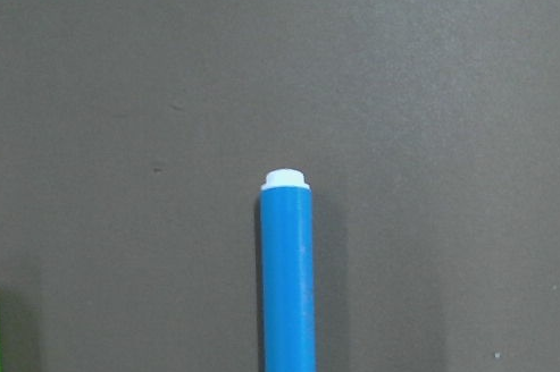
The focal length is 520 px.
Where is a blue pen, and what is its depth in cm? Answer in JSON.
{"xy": [285, 192], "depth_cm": 15.5}
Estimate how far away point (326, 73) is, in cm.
17.1
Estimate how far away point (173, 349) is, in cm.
16.7
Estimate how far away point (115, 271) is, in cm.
16.7
